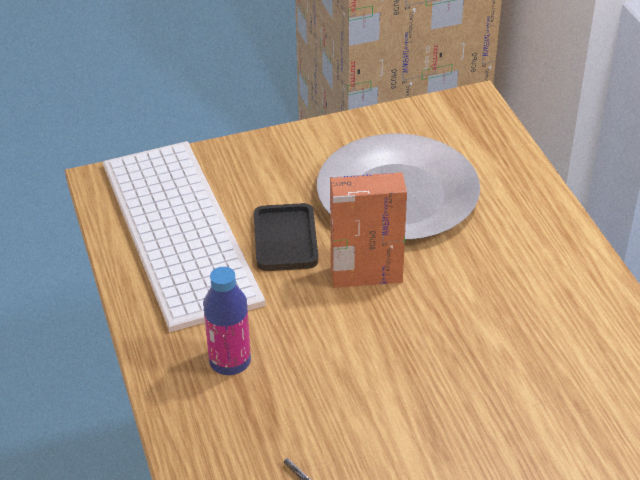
<question>Guess how far the box at (x=367, y=229) is from the lens. Use feet. Format: JSON</question>
<answer>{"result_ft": 5.3}</answer>
<question>Guess how far the tray at (x=285, y=237) is from the lens. Use feet. Format: JSON</question>
<answer>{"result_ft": 5.8}</answer>
<question>Guess how far the plate at (x=426, y=174) is from the lens. Use feet. Format: JSON</question>
<answer>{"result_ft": 6.1}</answer>
<question>Guess how far the bottle at (x=226, y=323) is from the lens. Use feet. Format: JSON</question>
<answer>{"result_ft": 5.0}</answer>
